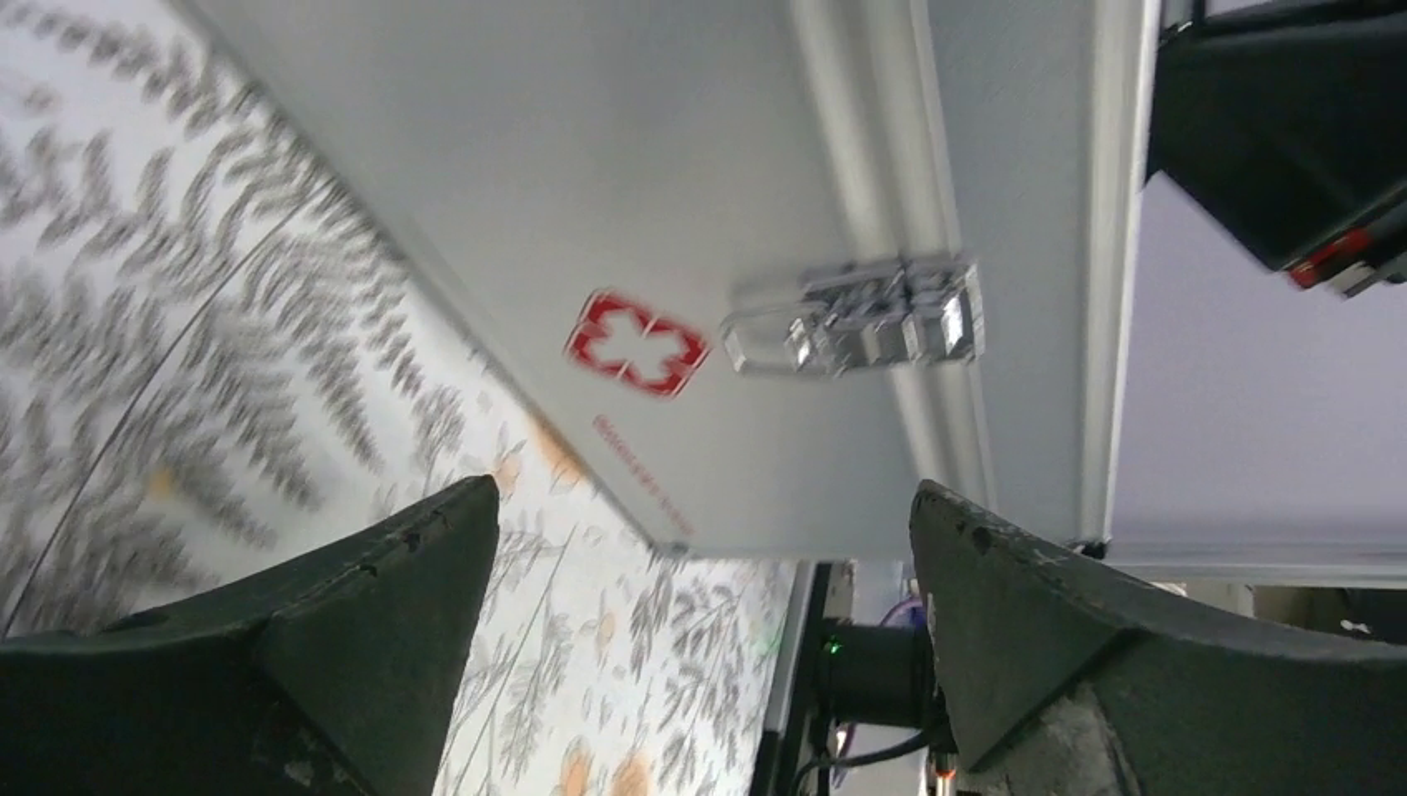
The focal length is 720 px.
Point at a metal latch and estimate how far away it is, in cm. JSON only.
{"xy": [886, 314], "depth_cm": 14.9}
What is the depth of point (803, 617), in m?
0.456
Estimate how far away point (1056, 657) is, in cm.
8.4
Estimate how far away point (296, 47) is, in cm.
14.1
